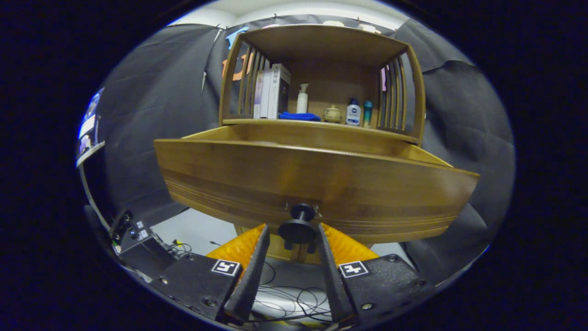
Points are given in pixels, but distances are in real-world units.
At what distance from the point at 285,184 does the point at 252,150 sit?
0.143 feet

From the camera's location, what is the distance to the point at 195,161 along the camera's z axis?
0.138 m

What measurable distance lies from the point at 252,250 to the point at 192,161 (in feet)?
0.427

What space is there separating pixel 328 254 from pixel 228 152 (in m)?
0.125

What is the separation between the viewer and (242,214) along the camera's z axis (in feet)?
0.505

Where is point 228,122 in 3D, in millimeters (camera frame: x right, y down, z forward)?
(-194, -143, 361)

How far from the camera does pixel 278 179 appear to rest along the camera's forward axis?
0.420 ft

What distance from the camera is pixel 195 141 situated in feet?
0.421

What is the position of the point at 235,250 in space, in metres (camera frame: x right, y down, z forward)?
(-0.043, 0.065, 0.079)

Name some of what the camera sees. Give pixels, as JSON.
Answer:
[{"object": "blue cloth", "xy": [298, 116]}, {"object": "white spray bottle", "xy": [302, 99]}, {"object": "small jar", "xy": [332, 114]}, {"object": "dark round knob", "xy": [297, 228]}, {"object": "wooden drawer", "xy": [317, 179]}, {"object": "teal bottle", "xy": [367, 112]}]

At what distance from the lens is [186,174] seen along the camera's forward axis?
0.492 feet

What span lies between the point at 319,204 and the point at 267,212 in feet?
0.183

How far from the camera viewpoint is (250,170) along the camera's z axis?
12.9 cm

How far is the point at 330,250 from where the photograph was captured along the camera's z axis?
0.275ft

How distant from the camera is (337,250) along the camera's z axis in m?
0.083
